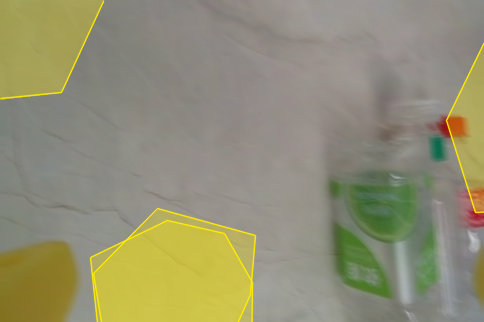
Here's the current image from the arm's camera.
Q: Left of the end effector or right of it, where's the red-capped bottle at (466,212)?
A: right
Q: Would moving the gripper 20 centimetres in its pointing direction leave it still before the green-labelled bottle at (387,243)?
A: No.
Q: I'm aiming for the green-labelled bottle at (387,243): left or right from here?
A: right
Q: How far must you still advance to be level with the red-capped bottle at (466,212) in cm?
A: 19
